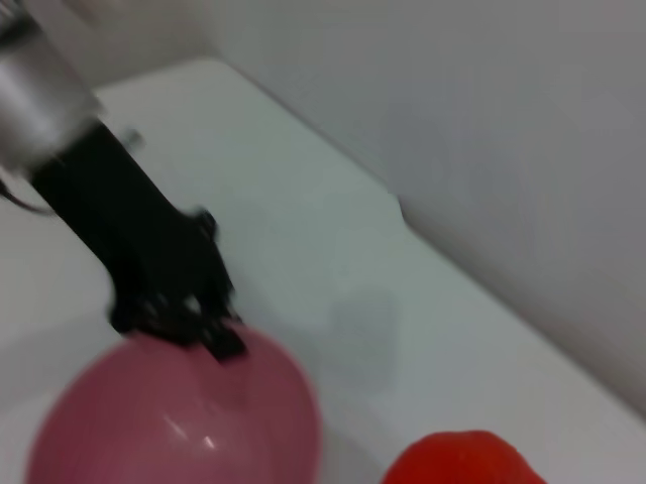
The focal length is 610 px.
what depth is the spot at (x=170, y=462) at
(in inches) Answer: Roughly 16.6 in.
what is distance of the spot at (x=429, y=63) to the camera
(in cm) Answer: Roughly 54.0 cm.
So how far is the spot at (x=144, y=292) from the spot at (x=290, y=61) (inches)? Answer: Roughly 18.0 in.
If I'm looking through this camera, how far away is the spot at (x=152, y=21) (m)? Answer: Roughly 0.925 m.
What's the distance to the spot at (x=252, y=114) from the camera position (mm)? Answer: Roughly 747 mm.
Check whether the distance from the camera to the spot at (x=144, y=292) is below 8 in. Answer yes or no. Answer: No.
